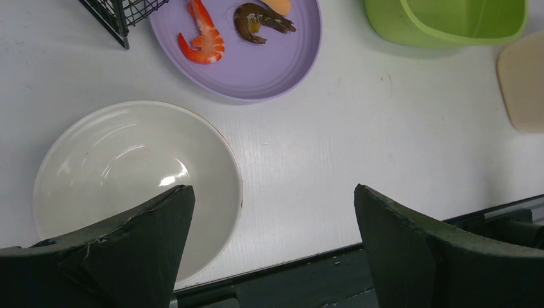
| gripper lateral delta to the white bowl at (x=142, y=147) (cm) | 12 to the left |
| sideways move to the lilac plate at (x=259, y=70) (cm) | 2 to the left |
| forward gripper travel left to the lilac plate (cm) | 21 |
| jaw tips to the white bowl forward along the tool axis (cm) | 9 |
